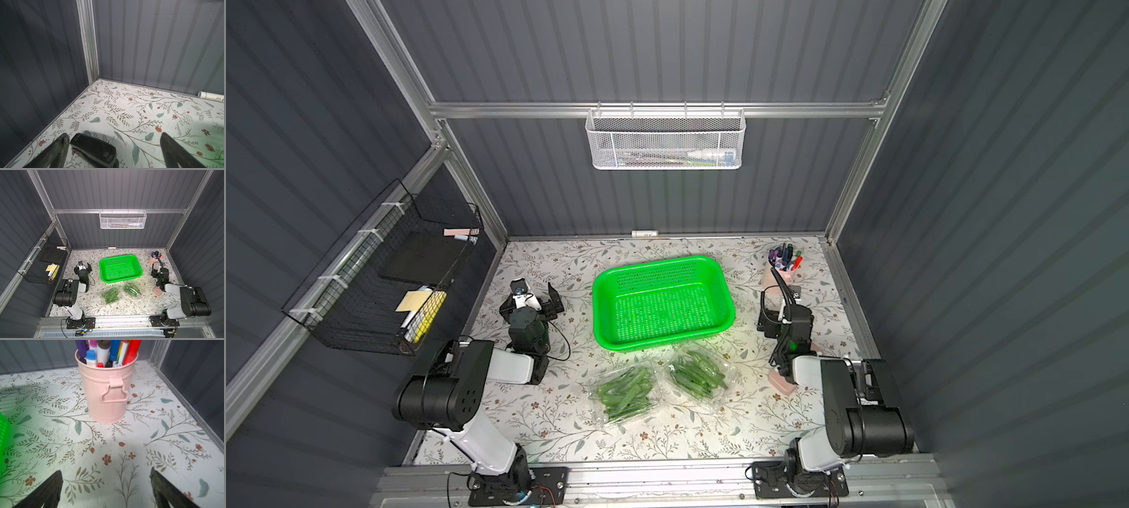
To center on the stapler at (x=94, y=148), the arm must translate left.
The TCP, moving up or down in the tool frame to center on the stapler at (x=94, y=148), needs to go 3 inches down.
